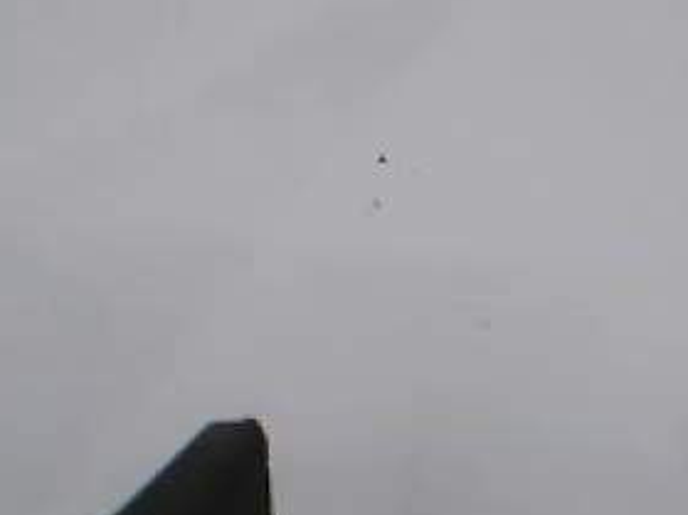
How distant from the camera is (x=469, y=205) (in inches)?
16.69

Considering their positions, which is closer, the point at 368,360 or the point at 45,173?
the point at 368,360

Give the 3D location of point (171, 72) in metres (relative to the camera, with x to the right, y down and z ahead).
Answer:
(-0.061, -0.067, 0.470)

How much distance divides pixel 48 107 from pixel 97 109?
18 mm

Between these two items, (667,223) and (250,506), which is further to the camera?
(667,223)

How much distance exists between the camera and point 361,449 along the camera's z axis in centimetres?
37.8

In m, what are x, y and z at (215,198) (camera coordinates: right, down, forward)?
(-0.042, -0.020, 0.435)

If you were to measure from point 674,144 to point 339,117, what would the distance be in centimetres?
11.8

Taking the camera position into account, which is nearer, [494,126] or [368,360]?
[368,360]

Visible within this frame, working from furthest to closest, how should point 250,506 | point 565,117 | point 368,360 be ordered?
1. point 565,117
2. point 368,360
3. point 250,506

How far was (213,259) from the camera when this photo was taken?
0.42 m

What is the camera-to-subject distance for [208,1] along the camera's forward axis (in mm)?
490

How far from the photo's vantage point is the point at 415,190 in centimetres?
42.9

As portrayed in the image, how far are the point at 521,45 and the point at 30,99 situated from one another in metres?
0.18

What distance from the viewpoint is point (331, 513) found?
1.206 ft

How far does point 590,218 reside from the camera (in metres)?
0.42

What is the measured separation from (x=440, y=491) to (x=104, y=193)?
157 mm

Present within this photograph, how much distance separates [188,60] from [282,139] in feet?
0.17

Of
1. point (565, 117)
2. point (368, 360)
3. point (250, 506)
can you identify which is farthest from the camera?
point (565, 117)

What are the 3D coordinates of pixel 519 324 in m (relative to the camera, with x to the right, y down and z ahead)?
(0.055, 0.021, 0.396)

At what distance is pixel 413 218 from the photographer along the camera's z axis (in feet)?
1.39

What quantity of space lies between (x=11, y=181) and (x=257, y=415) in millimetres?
127

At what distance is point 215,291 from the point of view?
414 millimetres
